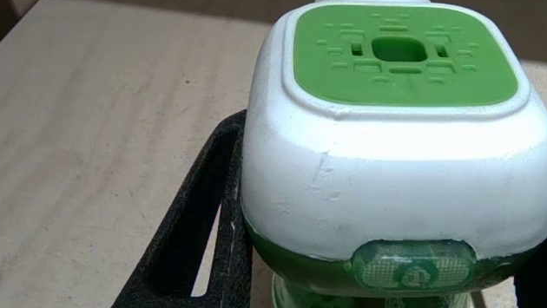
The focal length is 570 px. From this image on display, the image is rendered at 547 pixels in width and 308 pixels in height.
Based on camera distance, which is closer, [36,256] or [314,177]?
[314,177]

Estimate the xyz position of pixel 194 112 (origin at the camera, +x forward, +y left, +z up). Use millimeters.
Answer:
(205, 27, 15)

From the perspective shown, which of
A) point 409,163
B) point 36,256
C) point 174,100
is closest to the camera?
point 409,163

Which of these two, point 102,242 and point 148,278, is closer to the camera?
point 148,278

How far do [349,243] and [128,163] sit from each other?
0.440 ft

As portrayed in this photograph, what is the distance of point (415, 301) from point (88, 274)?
10.9 cm

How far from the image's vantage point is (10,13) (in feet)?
0.815

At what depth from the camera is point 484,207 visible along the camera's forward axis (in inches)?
2.62

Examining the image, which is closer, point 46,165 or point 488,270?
point 488,270

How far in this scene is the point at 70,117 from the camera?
0.207 meters

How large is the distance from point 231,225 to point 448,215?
32 mm

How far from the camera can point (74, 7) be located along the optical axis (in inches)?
9.88

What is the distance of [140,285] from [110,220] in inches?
4.28

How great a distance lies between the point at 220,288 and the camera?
0.237 feet

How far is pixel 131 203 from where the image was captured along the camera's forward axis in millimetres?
181

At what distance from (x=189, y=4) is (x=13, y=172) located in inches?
4.06

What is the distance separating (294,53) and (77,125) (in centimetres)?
14.3

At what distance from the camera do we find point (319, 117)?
7.1 cm

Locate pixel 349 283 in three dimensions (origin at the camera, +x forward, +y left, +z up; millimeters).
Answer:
(73, -10, -17)

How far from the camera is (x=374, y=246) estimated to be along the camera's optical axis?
0.229 feet

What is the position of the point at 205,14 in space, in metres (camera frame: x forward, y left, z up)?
(0.244, 0.028, 0.059)

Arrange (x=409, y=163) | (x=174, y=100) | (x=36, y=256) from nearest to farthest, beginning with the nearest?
(x=409, y=163) < (x=36, y=256) < (x=174, y=100)

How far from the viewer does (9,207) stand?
182 mm
